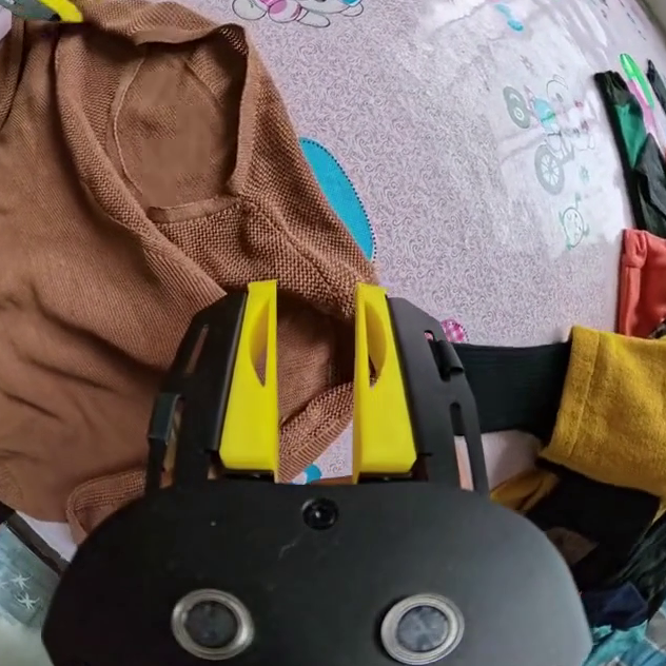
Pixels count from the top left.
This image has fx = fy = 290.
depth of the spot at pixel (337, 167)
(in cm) 24.6 centimeters
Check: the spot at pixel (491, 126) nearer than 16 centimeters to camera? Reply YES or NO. NO
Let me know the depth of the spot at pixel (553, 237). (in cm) 31.2 centimeters
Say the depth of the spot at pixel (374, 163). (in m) 0.251 meters
